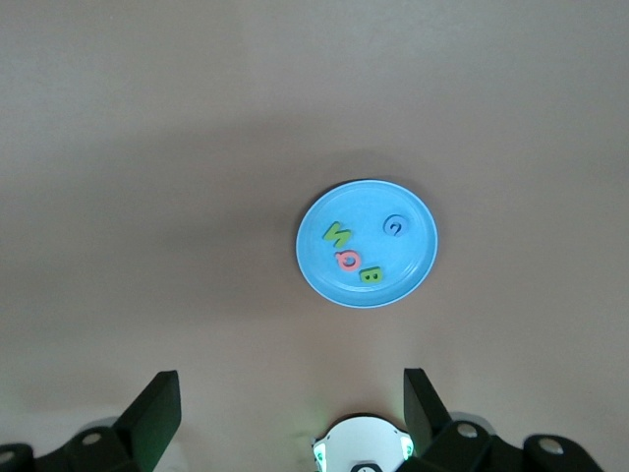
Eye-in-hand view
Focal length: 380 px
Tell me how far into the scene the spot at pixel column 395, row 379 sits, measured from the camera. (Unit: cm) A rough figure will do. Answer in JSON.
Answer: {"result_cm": 66}
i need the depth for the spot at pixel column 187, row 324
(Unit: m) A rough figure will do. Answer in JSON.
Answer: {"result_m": 0.62}
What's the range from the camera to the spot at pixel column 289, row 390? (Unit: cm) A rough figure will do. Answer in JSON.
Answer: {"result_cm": 68}
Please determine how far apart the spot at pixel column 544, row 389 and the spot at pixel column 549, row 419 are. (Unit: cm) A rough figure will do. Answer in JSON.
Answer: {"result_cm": 8}
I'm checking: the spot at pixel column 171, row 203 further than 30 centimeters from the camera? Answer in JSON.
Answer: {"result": true}
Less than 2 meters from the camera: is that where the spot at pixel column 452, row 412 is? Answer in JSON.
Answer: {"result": true}
